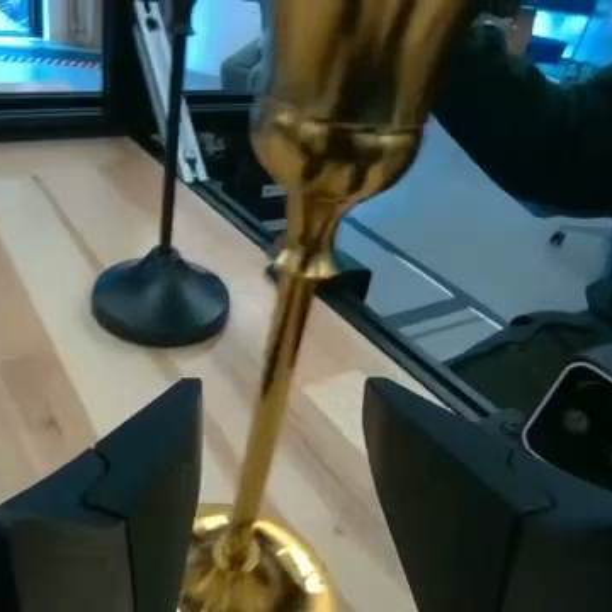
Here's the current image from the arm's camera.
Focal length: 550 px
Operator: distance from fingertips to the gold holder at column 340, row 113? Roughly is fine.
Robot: 6 cm
